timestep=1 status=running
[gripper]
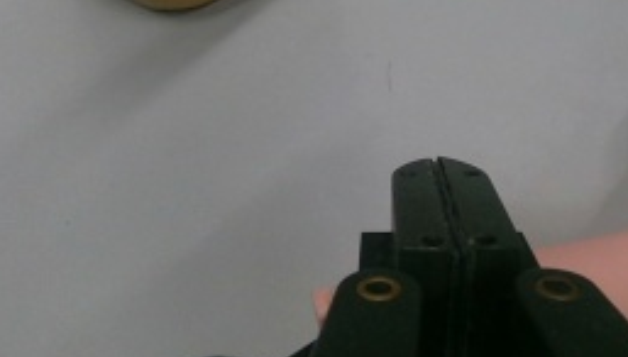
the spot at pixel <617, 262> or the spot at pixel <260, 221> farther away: the spot at pixel <260, 221>
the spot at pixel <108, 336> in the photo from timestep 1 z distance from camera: 141mm
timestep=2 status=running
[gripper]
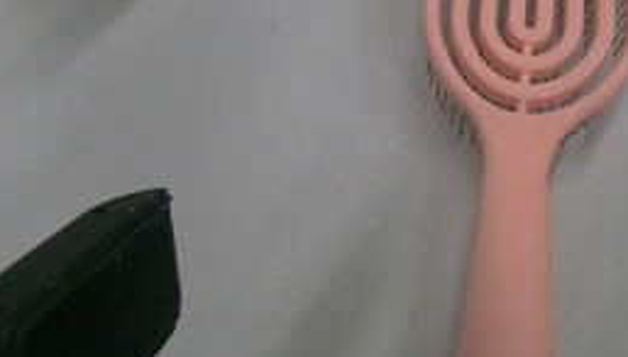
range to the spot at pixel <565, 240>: 172mm
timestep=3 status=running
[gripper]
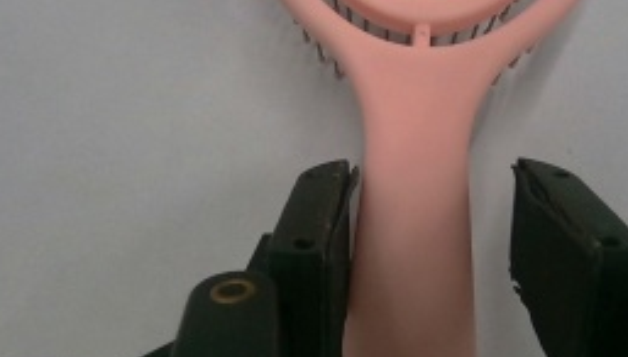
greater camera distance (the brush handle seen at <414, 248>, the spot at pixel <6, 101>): the spot at pixel <6, 101>
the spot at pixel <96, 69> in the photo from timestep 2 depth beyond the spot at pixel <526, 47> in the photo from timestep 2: 43mm
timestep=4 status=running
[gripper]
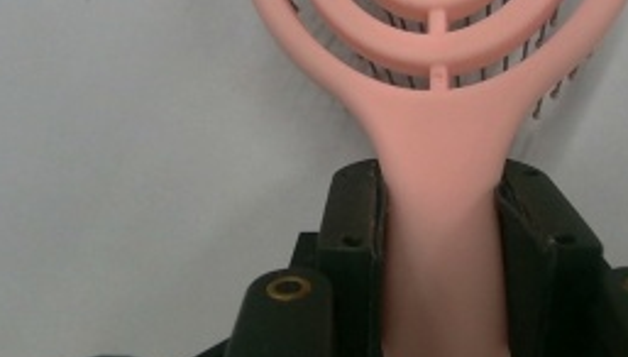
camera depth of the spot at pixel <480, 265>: 79mm
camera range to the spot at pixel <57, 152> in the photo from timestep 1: 165mm
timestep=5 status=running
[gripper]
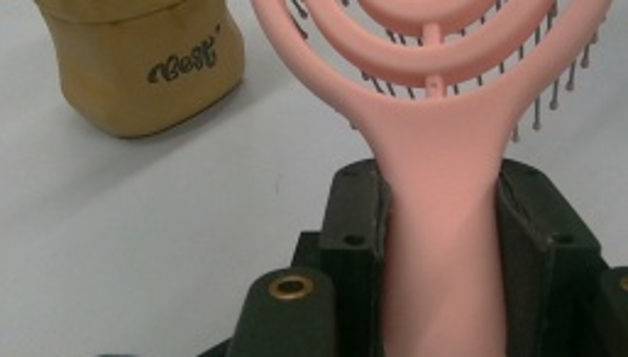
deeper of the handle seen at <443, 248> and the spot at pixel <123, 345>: the spot at pixel <123, 345>
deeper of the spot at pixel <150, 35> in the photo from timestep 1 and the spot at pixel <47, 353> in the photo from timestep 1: the spot at pixel <150, 35> in the photo from timestep 1
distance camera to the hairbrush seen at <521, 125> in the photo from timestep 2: 162mm
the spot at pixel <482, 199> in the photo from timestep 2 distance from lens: 155mm
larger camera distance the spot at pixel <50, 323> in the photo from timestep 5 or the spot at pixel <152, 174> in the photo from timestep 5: the spot at pixel <152, 174> in the photo from timestep 5
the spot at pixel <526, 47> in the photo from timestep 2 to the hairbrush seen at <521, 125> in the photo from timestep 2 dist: 27mm
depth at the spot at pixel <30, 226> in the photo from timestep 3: 124mm
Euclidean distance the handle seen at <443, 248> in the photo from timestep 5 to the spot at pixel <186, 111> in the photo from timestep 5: 189mm
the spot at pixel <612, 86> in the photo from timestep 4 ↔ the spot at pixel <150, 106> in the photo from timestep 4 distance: 105mm
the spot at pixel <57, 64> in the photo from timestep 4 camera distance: 133mm
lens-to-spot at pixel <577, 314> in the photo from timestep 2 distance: 163mm
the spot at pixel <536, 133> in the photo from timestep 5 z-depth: 239mm
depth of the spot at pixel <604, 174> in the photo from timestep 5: 218mm
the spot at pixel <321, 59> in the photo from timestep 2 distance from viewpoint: 205mm
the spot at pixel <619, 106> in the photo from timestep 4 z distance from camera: 110mm
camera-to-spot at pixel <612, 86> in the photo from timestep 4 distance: 111mm
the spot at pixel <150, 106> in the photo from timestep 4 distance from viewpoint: 127mm
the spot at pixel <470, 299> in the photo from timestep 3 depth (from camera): 85mm
